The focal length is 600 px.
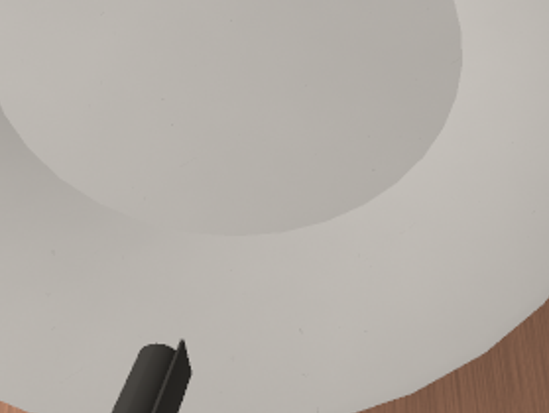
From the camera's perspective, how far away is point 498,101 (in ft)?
0.56

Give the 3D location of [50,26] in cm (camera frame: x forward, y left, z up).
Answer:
(18.5, 6.0, 4.9)

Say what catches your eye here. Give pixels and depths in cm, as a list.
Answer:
- plate (183, 89): 17.7 cm

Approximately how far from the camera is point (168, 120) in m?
0.17

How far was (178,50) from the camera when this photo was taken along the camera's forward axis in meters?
0.18

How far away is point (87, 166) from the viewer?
16.8cm

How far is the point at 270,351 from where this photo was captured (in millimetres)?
139

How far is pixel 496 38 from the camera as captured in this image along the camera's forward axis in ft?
0.60

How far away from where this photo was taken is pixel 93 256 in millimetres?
153

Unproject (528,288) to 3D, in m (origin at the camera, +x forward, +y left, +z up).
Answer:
(0.141, -0.064, -0.020)

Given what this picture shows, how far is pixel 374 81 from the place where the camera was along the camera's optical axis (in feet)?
0.59
